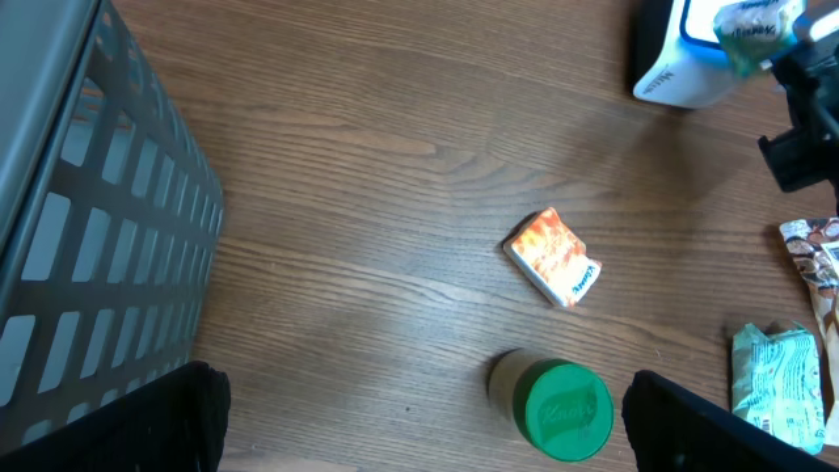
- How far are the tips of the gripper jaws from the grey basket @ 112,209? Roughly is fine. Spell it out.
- fourteen centimetres
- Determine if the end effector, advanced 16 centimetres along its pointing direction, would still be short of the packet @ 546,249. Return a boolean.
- true
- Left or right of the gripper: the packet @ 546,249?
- right
